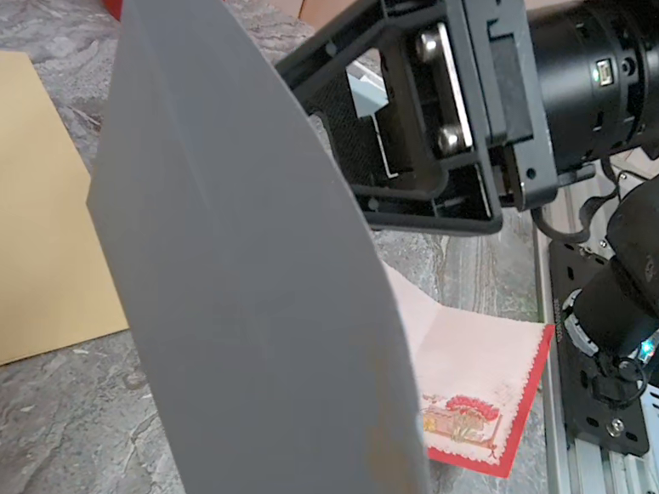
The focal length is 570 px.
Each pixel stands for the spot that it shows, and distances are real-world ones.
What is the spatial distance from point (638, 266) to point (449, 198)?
28.0 cm

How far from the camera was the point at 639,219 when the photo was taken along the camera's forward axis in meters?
0.36

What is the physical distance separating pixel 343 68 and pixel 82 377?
0.720ft

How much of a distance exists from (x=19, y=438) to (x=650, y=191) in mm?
379

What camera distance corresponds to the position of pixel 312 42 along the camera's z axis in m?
0.15

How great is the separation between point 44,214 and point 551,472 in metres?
0.34

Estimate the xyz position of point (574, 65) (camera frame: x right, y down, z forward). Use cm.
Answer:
(8.0, -5.5, 17.9)

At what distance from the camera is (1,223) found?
34.6cm

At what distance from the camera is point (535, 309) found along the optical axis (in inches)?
17.36

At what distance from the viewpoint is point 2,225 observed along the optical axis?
34.6cm

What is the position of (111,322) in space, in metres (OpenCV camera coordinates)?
(-0.109, 0.039, 0.327)

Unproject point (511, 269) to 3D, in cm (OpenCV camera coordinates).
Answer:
(15.4, 1.8, 46.2)

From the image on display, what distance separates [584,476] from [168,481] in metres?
0.26

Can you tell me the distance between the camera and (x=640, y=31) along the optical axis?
18.9cm

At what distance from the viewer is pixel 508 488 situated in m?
0.33

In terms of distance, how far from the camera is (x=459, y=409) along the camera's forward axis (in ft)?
1.08

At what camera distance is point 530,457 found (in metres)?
0.35
